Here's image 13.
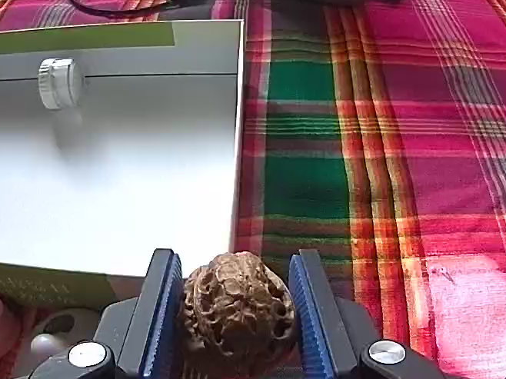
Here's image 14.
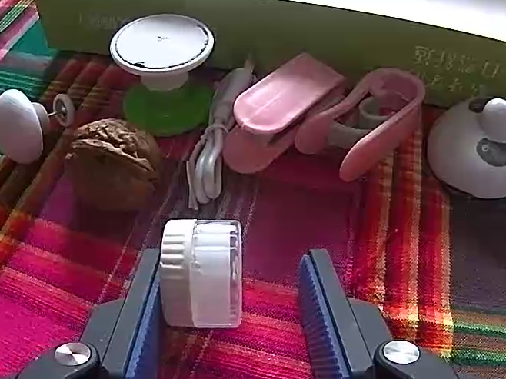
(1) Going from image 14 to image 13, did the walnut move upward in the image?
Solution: No.
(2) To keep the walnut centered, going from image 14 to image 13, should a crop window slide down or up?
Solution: Down.
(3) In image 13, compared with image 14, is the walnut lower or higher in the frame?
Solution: Lower.
